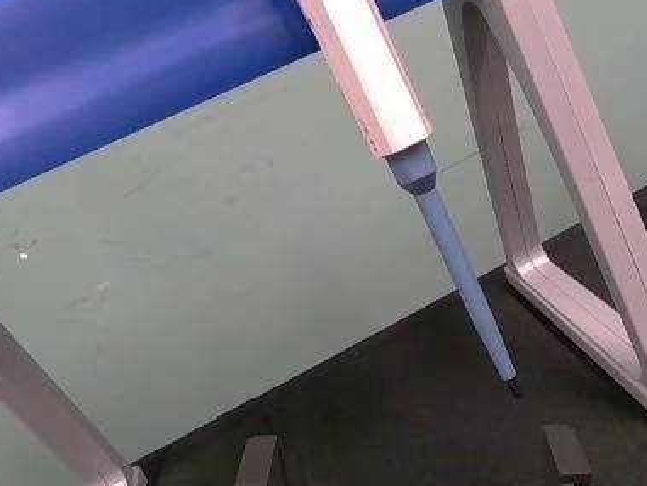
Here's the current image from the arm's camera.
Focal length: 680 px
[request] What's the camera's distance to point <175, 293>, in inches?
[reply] 27.0 in
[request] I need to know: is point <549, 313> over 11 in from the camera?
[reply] Yep
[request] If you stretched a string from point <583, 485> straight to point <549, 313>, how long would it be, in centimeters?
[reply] 21.1 cm
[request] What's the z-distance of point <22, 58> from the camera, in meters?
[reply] 0.260 m
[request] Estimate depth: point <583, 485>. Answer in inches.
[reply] 5.9 in
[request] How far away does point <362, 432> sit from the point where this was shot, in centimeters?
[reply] 35.5 cm
